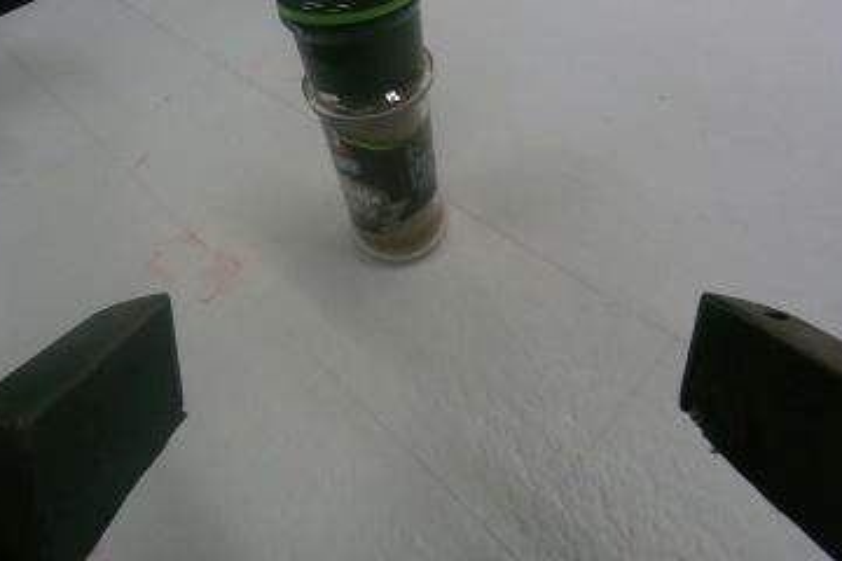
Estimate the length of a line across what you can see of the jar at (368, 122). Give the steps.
Physical span: about 3.4 cm
Opposite edges: (326, 136), (429, 104)
Span in pixels = sqrt((429 - 326)^2 + (136 - 104)^2) = 108 px
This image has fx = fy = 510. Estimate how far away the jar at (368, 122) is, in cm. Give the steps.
Distance from the camera = focal length * physical span / span in pixels = 510 * 3.4 / 108 = 16.1 cm
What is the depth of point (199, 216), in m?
0.250
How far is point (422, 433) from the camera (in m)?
0.171
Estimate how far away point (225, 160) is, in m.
0.273
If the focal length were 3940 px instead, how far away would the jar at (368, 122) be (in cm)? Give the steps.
Distance from the camera = focal length * physical span / span in pixels = 3940 * 3.4 / 108 = 124.0 cm
